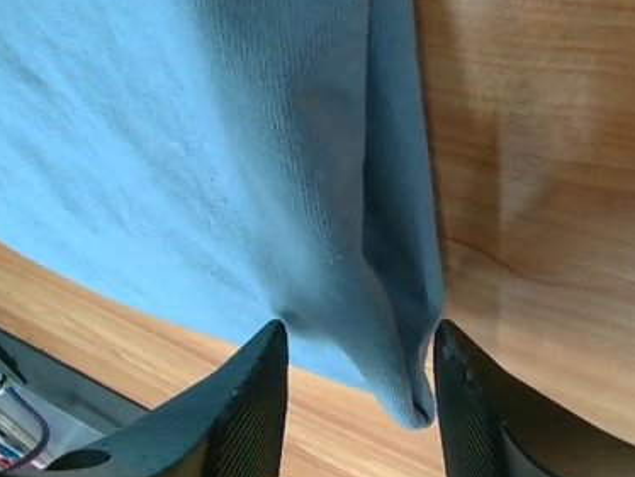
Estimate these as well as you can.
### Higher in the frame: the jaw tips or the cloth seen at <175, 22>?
In the frame, the cloth seen at <175, 22> appears higher than the jaw tips.

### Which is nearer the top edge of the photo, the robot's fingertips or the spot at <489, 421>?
The robot's fingertips are nearer the top of the photo than the spot at <489, 421>.

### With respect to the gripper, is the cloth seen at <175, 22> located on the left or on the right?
Left for the cloth seen at <175, 22>.

